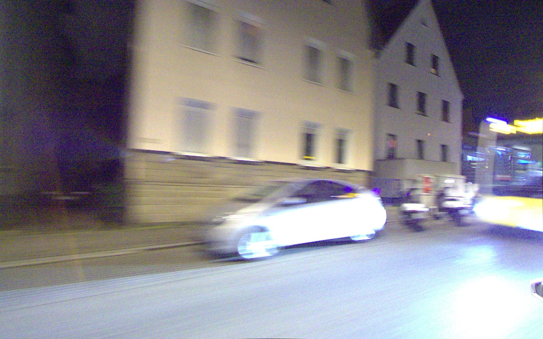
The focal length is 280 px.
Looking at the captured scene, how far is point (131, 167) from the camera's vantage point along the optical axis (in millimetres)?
7996

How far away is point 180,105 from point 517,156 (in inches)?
411

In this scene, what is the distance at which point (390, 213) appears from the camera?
1071 cm

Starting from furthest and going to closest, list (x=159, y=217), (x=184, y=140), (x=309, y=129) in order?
1. (x=309, y=129)
2. (x=184, y=140)
3. (x=159, y=217)

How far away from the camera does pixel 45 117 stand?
1210 centimetres

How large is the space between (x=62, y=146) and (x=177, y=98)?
14.0 m

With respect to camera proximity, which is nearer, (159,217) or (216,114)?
(159,217)

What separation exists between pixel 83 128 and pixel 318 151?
762 inches

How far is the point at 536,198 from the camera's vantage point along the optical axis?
6.71m

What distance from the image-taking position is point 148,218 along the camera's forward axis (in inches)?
302

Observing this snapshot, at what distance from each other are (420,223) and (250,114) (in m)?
6.49

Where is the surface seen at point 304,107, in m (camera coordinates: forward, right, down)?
(10.41, 1.17, -2.30)

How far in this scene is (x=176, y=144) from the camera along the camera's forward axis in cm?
801

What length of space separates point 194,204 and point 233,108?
329 cm

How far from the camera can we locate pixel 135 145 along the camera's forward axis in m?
7.44

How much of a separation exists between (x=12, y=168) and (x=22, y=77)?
9.13 ft

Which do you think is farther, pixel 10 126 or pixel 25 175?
pixel 25 175

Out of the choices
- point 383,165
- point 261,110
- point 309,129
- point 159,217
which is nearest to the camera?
point 159,217

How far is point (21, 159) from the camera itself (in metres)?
9.16

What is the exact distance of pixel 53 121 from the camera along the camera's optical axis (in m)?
13.8

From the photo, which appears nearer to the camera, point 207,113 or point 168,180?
point 168,180

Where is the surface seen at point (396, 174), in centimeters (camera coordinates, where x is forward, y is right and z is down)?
(1498, 660, 15)

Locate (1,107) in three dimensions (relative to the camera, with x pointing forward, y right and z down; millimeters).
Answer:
(7284, -7122, -1617)
